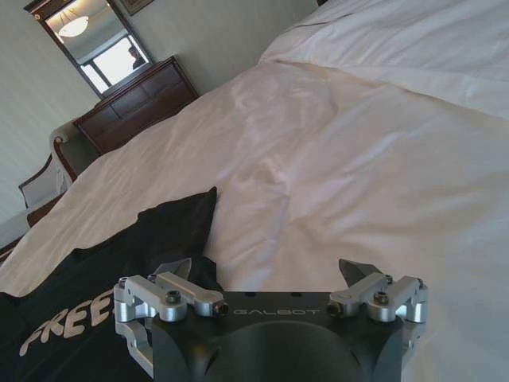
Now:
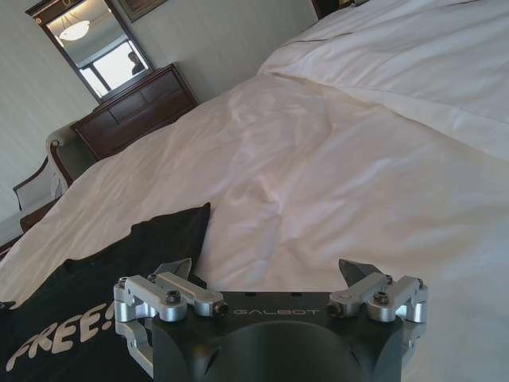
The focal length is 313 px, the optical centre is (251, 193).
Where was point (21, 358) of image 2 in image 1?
[33, 343]
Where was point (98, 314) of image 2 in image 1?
[108, 299]
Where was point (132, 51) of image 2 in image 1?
[132, 46]
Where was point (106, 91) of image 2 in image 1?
[107, 87]
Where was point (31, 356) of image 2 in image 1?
[43, 341]
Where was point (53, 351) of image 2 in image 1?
[65, 335]
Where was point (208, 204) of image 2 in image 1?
[214, 188]
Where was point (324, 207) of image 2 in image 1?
[334, 184]
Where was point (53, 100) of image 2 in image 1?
[55, 97]
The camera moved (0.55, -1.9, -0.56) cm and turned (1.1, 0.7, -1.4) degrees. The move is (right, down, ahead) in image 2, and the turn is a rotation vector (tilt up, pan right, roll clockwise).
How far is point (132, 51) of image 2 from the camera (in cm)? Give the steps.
Same point in image 1: (132, 46)
Lens distortion: small
Corrected for the turn = (132, 46) rotated by (-1.1, -0.7, 1.4) degrees = (132, 50)
Shift in y = 50 - 51 = -1 px, too small to triangulate
Depth ≈ 319.1 cm
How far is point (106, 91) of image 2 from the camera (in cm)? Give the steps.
Same point in image 1: (107, 87)
Lens distortion: small
Corrected for the turn = (107, 87) rotated by (-1.1, -0.7, 1.4) degrees = (106, 90)
Shift in y = 90 - 91 = -1 px, too small to triangulate
Depth ≈ 330.4 cm
